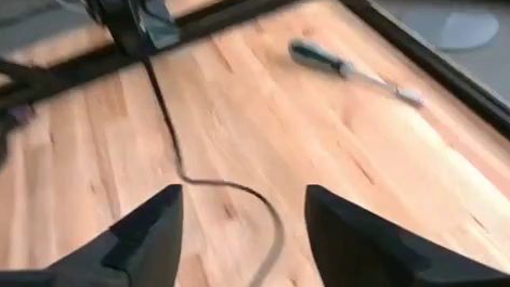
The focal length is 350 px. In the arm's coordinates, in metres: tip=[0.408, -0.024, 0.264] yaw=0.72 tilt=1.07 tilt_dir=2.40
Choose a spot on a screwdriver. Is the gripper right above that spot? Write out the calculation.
Screwdriver: at (348, 67)
Where the gripper would land: below the image
Error right in the image ≈ 0.131 m
Error up in the image ≈ 0.332 m
Image right, in the arm's axes = (cos(yaw), sin(yaw)) = (cos(0.72), sin(0.72)) = (0.752, 0.659)
Image up, in the arm's axes = (-sin(yaw), cos(yaw)) = (-0.659, 0.752)
Move = error right * image right + error up * image up = 0.131 * (0.752, 0.659) + 0.332 * (-0.659, 0.752) = (-0.120, 0.336) m
New position = tip + move = (0.408, -0.024) + (-0.120, 0.336) = (0.288, 0.312) m
Length of the move = sqrt((-0.120)^2 + 0.336^2) = 0.357 m
Lined up (within 0.02 m)? 0.357 >= 0.02, so no
